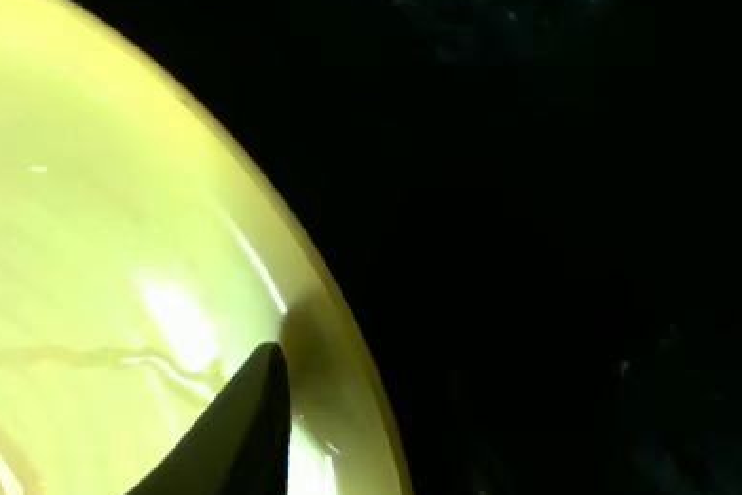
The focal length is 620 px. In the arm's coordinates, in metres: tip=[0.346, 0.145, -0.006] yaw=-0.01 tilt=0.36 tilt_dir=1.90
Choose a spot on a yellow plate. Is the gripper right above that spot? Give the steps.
Yellow plate: pixel (33, 258)
Where the gripper would land: (344, 388)
Error right in the picture ≈ -0.054 m
Error up in the picture ≈ 0.017 m
Picture right, in the arm's axes = (cos(yaw), sin(yaw)) = (cos(-0.01), sin(-0.01)) = (1.000, -0.010)
Picture up, in the arm's axes = (-sin(yaw), cos(yaw)) = (0.010, 1.000)
Move = error right * picture right + error up * picture up = -0.054 * (1.000, -0.010) + 0.017 * (0.010, 1.000) = (-0.054, 0.018) m
Target = tip + move = (0.346, 0.145) + (-0.054, 0.018) = (0.292, 0.163) m
Distance to move = sqrt((-0.054)^2 + 0.018^2) = 0.057 m
Lined up (within 0.02 m)? 0.057 >= 0.02, so no
